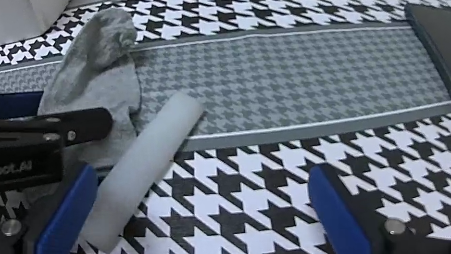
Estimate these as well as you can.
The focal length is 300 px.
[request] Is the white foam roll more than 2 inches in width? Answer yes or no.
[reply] no
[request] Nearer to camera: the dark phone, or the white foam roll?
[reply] white foam roll
